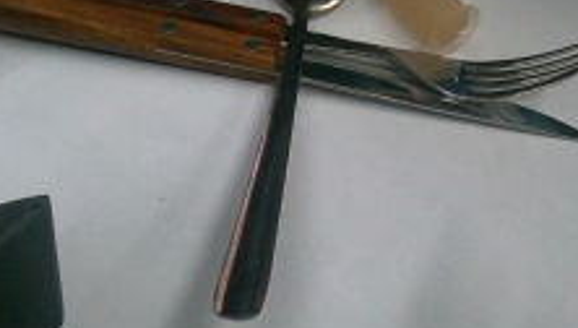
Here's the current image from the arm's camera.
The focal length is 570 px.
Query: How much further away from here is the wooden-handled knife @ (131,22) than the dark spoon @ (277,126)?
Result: 2.5 cm.
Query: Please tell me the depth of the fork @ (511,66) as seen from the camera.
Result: 20.5 cm.
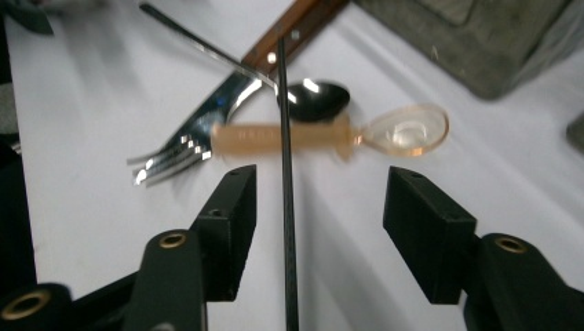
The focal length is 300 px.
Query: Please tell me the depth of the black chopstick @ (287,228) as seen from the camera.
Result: 15.2 cm.
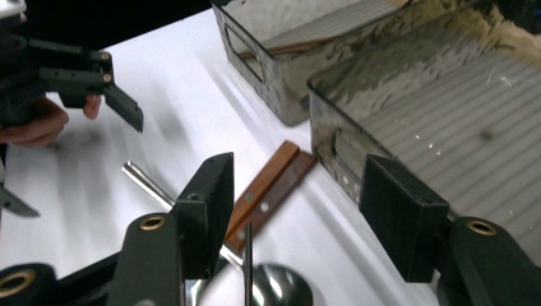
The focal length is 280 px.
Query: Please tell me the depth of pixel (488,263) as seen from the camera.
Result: 5.5 cm.
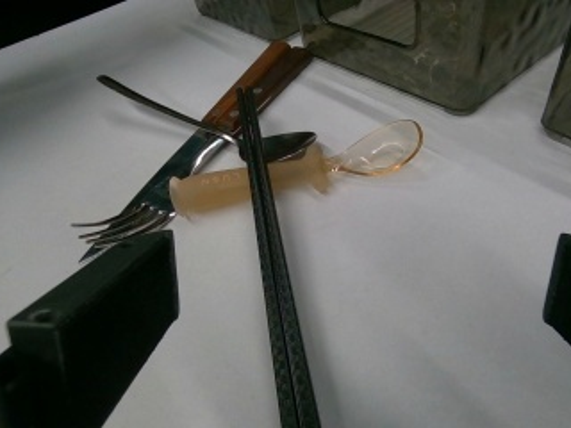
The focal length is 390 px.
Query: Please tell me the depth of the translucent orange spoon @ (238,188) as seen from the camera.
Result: 19.7 cm.
